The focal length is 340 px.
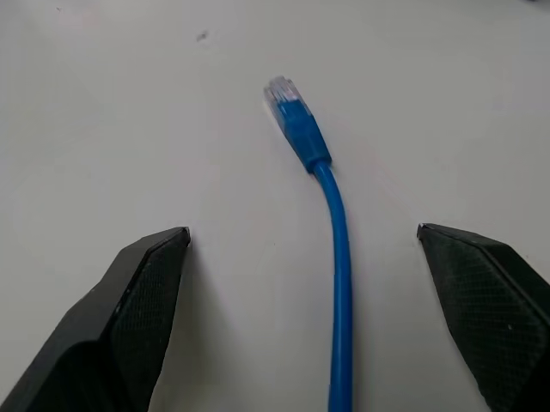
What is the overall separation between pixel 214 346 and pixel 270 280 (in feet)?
0.075

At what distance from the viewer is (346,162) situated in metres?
0.120

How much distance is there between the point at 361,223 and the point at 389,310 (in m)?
0.027

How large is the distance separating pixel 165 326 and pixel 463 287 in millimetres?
69

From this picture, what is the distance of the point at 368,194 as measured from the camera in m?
0.112

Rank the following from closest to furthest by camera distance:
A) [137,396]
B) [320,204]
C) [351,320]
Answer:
[137,396] → [351,320] → [320,204]

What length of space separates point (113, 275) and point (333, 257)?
0.193 ft

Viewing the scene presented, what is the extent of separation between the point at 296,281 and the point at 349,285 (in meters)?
0.015

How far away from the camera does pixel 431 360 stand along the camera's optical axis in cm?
8.4

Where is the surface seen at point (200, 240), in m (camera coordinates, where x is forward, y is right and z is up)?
(0.105, -0.022, -0.011)

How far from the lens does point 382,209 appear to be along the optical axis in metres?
0.108

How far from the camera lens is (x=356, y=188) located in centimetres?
11.3

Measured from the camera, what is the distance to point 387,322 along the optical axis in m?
0.089

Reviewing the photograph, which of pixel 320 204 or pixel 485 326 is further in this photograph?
pixel 320 204

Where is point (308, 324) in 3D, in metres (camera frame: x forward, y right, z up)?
(0.090, 0.010, -0.031)

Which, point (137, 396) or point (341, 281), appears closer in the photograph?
point (137, 396)

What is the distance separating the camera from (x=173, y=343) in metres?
0.089

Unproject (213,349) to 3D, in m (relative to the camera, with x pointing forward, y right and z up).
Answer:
(0.088, -0.015, -0.037)

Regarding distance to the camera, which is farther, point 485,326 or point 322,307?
point 322,307

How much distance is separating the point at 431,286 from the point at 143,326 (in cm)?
7.6

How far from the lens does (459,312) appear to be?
0.079 meters

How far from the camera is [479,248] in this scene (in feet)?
0.239

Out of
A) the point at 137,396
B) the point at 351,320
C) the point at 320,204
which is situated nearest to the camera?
the point at 137,396
